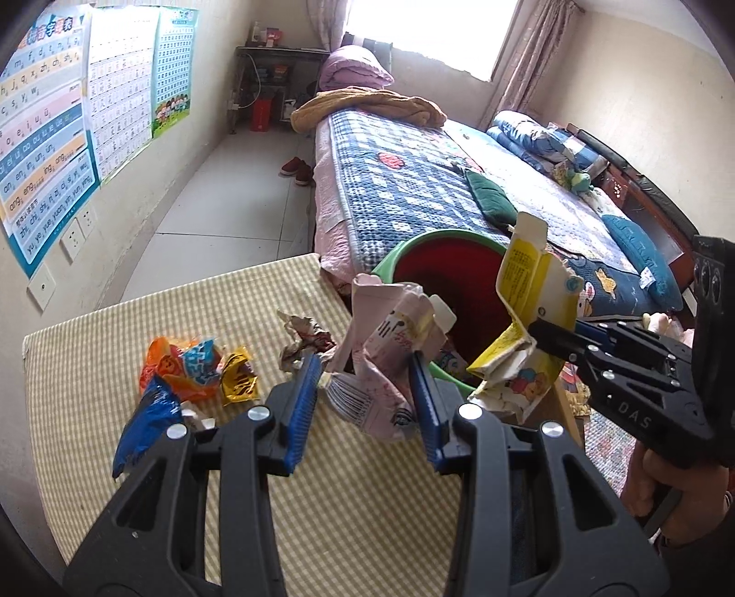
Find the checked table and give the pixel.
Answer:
(92, 331)

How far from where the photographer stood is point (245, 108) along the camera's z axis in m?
1.786

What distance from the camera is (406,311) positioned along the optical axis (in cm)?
11.0

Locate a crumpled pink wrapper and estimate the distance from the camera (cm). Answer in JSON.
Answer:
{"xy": [391, 340], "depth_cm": 10.7}

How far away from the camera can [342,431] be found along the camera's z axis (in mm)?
290

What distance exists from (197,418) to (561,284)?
0.317m

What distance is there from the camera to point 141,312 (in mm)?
306

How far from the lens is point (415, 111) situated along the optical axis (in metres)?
1.189

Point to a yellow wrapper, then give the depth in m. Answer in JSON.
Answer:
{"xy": [239, 381], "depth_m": 0.282}

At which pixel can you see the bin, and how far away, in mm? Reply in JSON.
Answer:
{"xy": [391, 257], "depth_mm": 341}

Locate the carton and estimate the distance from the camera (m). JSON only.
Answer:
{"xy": [528, 294], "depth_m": 0.156}

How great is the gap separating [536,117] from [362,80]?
2057 mm

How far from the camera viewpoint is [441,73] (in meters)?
2.012

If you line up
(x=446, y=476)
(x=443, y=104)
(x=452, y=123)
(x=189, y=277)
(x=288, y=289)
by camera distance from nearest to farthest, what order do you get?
(x=446, y=476)
(x=288, y=289)
(x=189, y=277)
(x=452, y=123)
(x=443, y=104)

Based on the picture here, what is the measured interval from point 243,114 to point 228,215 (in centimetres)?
132.3

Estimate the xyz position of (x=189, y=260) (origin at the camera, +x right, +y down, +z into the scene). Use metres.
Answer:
(-0.685, -0.107, 0.942)

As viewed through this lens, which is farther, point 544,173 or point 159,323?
point 544,173

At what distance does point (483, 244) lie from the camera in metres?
0.388

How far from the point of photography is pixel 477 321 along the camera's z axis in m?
0.468

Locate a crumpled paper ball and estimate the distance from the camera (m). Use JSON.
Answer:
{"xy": [303, 340], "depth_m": 0.312}

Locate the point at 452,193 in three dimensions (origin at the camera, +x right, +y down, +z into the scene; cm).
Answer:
(23.9, -26.1, 72.0)

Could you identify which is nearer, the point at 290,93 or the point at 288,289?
the point at 288,289

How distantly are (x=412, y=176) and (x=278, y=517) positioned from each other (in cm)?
75.3
